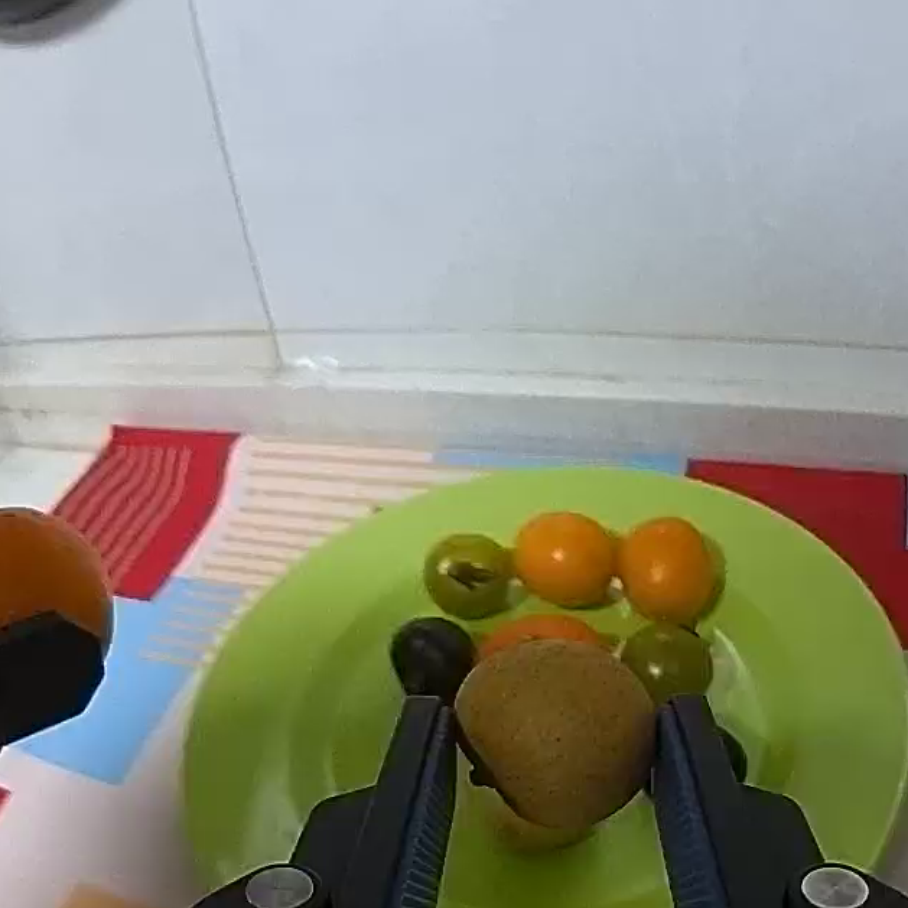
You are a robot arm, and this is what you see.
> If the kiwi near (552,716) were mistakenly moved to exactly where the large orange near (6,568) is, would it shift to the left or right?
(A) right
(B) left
B
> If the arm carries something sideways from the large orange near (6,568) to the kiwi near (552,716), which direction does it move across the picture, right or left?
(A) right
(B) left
A
